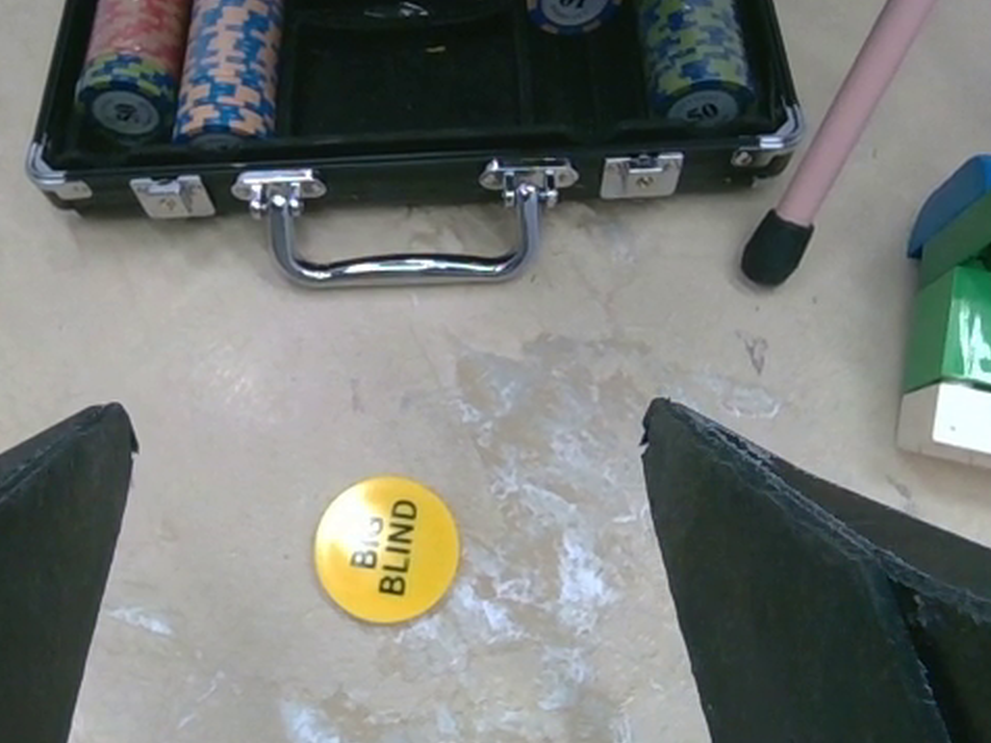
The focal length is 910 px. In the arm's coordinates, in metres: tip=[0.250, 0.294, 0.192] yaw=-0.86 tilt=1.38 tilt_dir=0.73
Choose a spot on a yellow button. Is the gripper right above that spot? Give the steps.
Yellow button: pixel (388, 531)
Going straight down, the gripper lands at: (441, 677)
Offset right in the picture ~ -0.017 m
Offset up in the picture ~ 0.046 m
Picture right, in the arm's axes = (cos(yaw), sin(yaw)) = (cos(-0.86), sin(-0.86)) = (0.652, -0.758)
Picture up, in the arm's axes = (-sin(yaw), cos(yaw)) = (0.758, 0.652)
Move = offset right * picture right + offset up * picture up = -0.017 * (0.652, -0.758) + 0.046 * (0.758, 0.652) = (0.024, 0.043) m
Target = tip + move = (0.250, 0.294) + (0.024, 0.043) = (0.274, 0.337) m
Distance to move = sqrt(0.024**2 + 0.043**2) = 0.049 m
Lined up (within 0.02 m)? 0.049 >= 0.02, so no
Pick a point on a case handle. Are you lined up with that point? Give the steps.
Case handle: pixel (277, 192)
Going straight down, the gripper lands at: (441, 677)
Offset right in the picture ~ -0.054 m
Offset up in the picture ~ 0.166 m
Picture right, in the arm's axes = (cos(yaw), sin(yaw)) = (cos(-0.86), sin(-0.86)) = (0.652, -0.758)
Picture up, in the arm's axes = (-sin(yaw), cos(yaw)) = (0.758, 0.652)
Move = offset right * picture right + offset up * picture up = -0.054 * (0.652, -0.758) + 0.166 * (0.758, 0.652) = (0.091, 0.149) m
Target = tip + move = (0.250, 0.294) + (0.091, 0.149) = (0.341, 0.443) m
Distance to move = sqrt(0.091**2 + 0.149**2) = 0.175 m
Lined up (within 0.02 m)? 0.175 >= 0.02, so no
